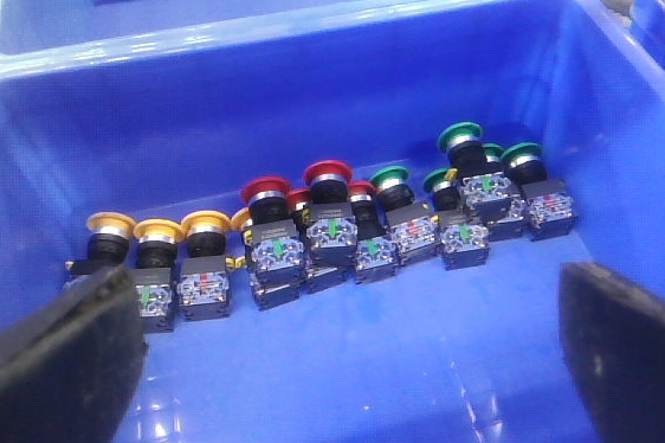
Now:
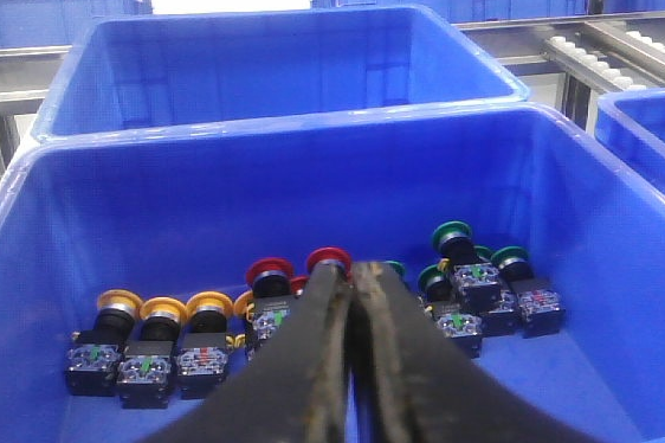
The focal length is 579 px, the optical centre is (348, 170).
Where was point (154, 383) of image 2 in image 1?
[156, 315]
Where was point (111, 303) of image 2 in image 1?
[102, 226]
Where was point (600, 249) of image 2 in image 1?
[625, 165]
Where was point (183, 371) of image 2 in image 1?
[185, 300]
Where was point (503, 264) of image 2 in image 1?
[514, 163]
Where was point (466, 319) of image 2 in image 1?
[473, 230]
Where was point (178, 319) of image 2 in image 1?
[174, 239]
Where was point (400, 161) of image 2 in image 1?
[405, 60]
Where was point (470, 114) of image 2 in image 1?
[488, 2]
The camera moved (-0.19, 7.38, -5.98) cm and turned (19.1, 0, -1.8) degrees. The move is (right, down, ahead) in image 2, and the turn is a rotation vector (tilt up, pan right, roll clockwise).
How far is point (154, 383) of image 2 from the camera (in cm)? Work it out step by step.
Same point in image 1: (156, 315)
Lens distortion: small
Without the rotation = (156, 315) rotated by (-19.1, 0, 1.8) degrees = (117, 541)
Disparity in y = 541 - 383 = 158 px
Pixels from centre = 541 - 170 = 371 px
Depth = (focal length * move down - pixels from centre * move ahead) / disparity = (579 * 7.38 - 371 * (-5.98)) / 158 = (4273.02 - (-2218.58)) / 158 = 6491.6 / 158 = 41.1 cm
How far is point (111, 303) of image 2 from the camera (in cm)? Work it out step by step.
Same point in image 1: (102, 226)
Lens distortion: small
Without the rotation = (102, 226) rotated by (-19.1, 0, 1.8) degrees = (74, 426)
Disparity in y = 426 - 303 = 123 px
Pixels from centre = 426 - 170 = 256 px
Depth = (focal length * move down - pixels from centre * move ahead) / disparity = (579 * 7.38 - 256 * (-5.98)) / 123 = (4273.02 - (-1530.88)) / 123 = 5803.9 / 123 = 47.2 cm
